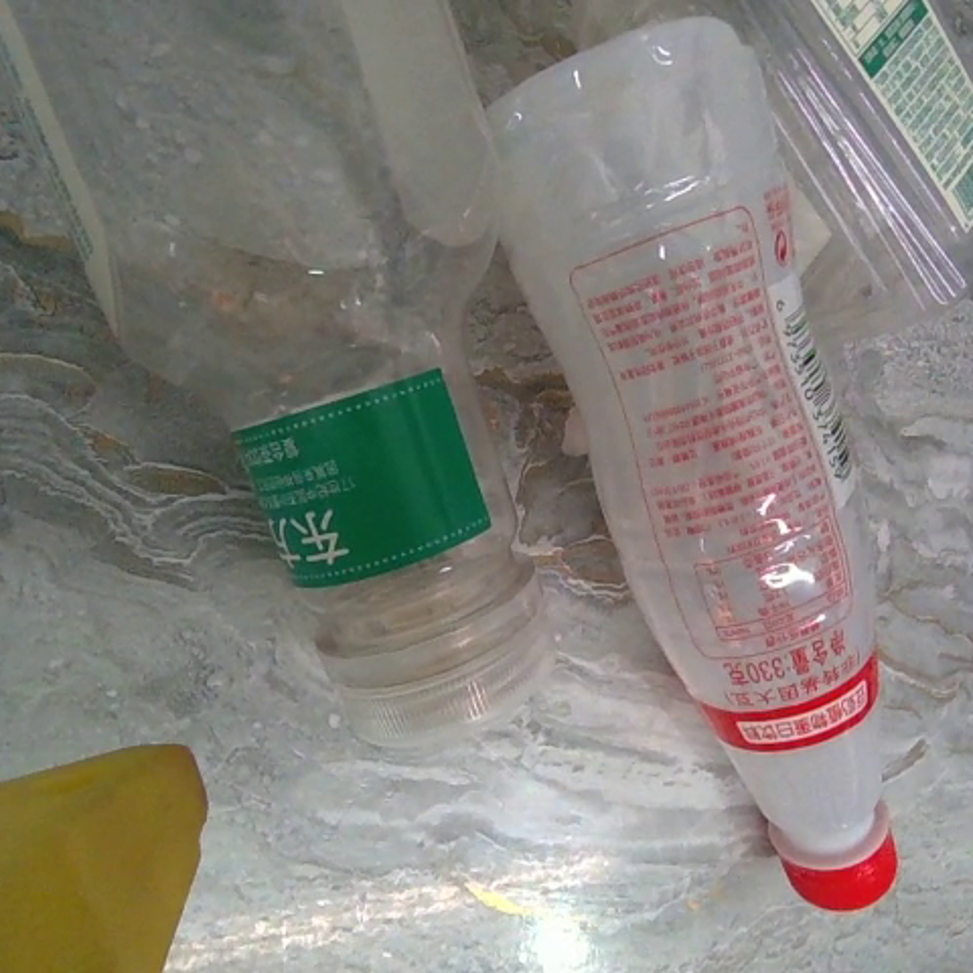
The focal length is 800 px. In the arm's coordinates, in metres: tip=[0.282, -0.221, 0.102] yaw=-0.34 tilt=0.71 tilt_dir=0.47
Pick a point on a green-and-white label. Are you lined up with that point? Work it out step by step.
Green-and-white label: at (943, 126)
Going straight down, the gripper lands at: (461, 715)
Offset right in the image ≈ 0.101 m
Offset up in the image ≈ 0.114 m
Image right, in the arm's axes = (cos(yaw), sin(yaw)) = (cos(-0.34), sin(-0.34)) = (0.943, -0.333)
Image up, in the arm's axes = (-sin(yaw), cos(yaw)) = (0.333, 0.943)
Move = offset right · image right + offset up · image up = 0.101 · (0.943, -0.333) + 0.114 · (0.333, 0.943) = (0.133, 0.074) m
Goal = tip + move = (0.282, -0.221) + (0.133, 0.074) = (0.415, -0.147) m
Length of the move = √(0.133² + 0.074²) = 0.152 m
Lined up (within 0.02 m)? 0.152 ≥ 0.02, so no
